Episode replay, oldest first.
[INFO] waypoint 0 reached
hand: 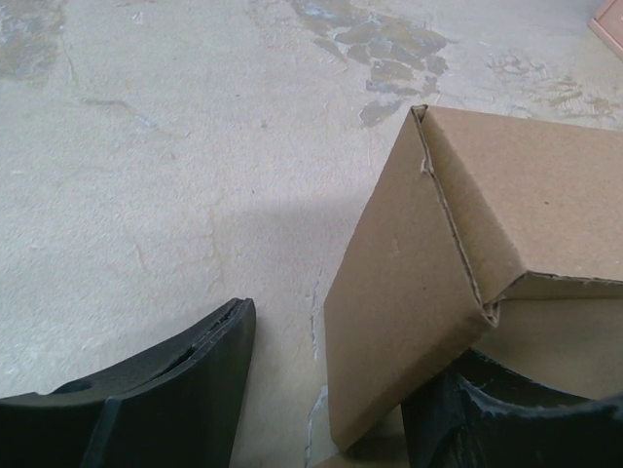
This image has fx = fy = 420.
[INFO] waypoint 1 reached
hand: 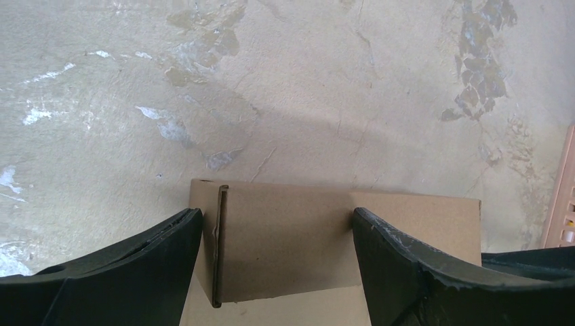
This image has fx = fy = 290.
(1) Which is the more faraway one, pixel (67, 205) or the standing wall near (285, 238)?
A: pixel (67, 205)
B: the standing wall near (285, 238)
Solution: A
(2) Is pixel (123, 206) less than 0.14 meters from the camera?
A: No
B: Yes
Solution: A
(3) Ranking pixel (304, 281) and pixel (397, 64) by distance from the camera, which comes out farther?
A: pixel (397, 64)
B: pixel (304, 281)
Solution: A
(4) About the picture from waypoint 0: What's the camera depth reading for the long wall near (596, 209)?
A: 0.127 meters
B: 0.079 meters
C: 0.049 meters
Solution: B
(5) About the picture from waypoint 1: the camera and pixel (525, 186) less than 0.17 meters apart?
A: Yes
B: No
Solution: B
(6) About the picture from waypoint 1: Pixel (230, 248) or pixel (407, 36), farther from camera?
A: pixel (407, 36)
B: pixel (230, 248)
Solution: A
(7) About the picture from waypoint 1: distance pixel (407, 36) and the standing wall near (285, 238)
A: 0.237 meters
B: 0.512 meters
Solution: A
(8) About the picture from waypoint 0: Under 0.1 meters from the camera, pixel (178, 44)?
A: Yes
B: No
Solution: B
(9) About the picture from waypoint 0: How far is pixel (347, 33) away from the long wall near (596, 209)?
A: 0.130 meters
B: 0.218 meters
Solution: B
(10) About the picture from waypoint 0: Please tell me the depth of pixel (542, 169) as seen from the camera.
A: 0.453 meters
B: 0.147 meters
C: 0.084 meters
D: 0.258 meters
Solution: C
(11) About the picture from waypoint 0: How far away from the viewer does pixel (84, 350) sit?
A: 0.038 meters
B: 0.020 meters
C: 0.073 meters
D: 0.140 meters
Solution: D
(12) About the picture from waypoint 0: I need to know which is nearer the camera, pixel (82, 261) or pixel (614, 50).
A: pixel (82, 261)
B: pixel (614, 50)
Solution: A
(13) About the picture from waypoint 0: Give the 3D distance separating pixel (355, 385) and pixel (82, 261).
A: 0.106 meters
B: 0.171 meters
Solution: A
